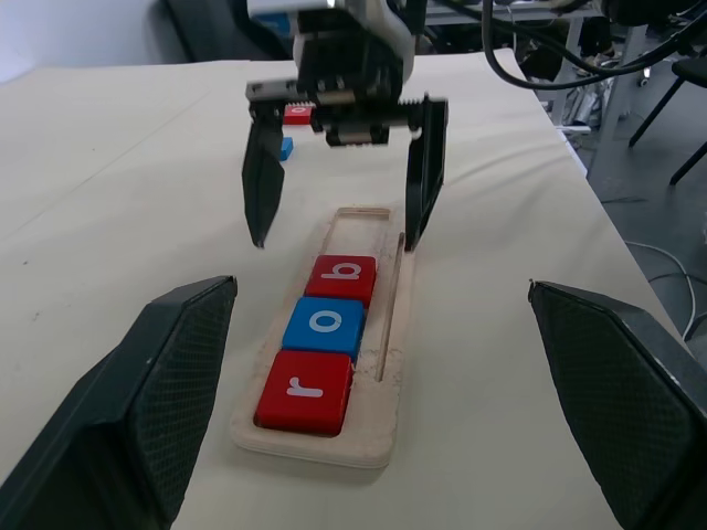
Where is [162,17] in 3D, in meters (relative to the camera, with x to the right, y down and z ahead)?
(-0.479, -0.632, 1.068)

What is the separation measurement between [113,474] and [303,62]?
17.9 cm

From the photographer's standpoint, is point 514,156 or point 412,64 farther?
point 514,156

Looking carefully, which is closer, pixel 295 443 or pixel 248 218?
pixel 295 443

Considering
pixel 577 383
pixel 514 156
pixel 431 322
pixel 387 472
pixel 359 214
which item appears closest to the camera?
pixel 577 383

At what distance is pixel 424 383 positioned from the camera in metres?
0.166

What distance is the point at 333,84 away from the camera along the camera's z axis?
0.188m

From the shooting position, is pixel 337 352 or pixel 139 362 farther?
pixel 337 352

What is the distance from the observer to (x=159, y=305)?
7.5 cm

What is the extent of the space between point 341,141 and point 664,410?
20.4 centimetres

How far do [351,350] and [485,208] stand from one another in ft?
0.502

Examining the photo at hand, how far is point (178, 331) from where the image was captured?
0.069m

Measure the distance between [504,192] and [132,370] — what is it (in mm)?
274

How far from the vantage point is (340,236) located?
0.237m

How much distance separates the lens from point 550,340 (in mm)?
94

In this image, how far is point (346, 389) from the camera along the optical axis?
153 mm

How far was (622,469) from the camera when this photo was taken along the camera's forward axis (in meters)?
0.069

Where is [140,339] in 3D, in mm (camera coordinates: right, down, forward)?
(-33, 11, 66)

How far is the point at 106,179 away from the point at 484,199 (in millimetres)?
296

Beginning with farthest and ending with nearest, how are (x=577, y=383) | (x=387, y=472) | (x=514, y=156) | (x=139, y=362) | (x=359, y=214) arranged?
(x=514, y=156), (x=359, y=214), (x=387, y=472), (x=577, y=383), (x=139, y=362)

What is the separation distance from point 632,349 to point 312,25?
175mm

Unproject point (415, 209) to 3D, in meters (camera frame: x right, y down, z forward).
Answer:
(0.029, -0.028, 0.203)

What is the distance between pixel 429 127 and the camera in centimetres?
19.5
